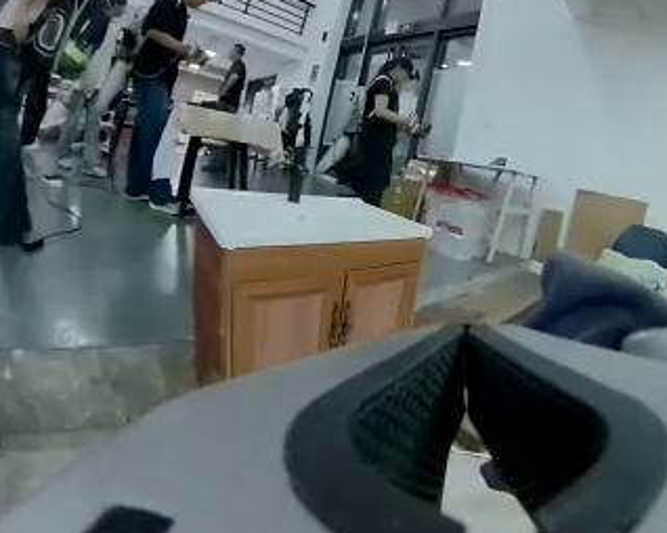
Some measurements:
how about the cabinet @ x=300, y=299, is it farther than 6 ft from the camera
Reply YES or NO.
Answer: NO
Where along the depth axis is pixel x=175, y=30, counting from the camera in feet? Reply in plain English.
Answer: The depth of pixel x=175, y=30 is 6.2 ft.
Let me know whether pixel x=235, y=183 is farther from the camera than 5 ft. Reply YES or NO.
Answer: YES
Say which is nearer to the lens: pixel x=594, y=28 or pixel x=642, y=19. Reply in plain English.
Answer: Out of pixel x=594, y=28 and pixel x=642, y=19, closest to the camera is pixel x=642, y=19.
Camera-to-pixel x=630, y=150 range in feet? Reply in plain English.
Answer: The z-distance from the camera to pixel x=630, y=150 is 5.3 ft.
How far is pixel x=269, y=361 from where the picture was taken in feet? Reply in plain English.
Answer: The range from the camera to pixel x=269, y=361 is 2.6 ft.
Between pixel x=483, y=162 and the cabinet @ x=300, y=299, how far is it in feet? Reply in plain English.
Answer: As the crow flies, the cabinet @ x=300, y=299 to pixel x=483, y=162 is 9.0 ft.
